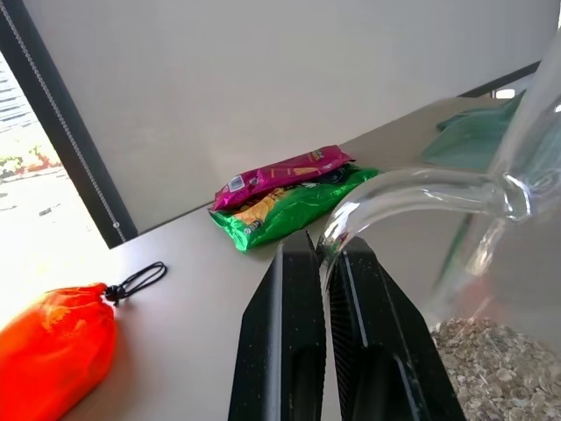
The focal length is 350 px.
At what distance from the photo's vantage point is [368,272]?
0.240 ft

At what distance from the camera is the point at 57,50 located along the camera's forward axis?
1.641 ft

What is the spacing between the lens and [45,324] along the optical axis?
255 mm

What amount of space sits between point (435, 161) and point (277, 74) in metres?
0.359

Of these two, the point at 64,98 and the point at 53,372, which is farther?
the point at 64,98

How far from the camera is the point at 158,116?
594mm

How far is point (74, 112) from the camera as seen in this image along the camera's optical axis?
0.534 metres

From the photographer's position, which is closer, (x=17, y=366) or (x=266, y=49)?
(x=17, y=366)

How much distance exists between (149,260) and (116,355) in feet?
0.494

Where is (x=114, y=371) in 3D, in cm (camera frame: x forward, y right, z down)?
(26.8, -13.0, 12.3)

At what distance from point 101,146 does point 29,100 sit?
11.6 centimetres

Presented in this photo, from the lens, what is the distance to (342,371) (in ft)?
0.227

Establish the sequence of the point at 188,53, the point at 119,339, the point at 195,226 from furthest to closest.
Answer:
the point at 188,53 → the point at 195,226 → the point at 119,339

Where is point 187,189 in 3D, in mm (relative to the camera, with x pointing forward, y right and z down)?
(652, -175, -47)

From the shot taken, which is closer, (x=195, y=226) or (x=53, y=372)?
(x=53, y=372)

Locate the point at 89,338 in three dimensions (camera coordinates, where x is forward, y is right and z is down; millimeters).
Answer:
(263, -146, 95)

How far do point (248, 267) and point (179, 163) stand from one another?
350mm

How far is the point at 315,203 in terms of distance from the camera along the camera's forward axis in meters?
0.404

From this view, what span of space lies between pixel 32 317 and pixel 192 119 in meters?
0.442

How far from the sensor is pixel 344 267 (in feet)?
0.245

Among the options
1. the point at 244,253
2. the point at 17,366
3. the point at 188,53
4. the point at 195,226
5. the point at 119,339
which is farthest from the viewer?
the point at 188,53

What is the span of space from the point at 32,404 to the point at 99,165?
0.422 metres

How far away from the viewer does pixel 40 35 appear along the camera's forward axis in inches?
19.14
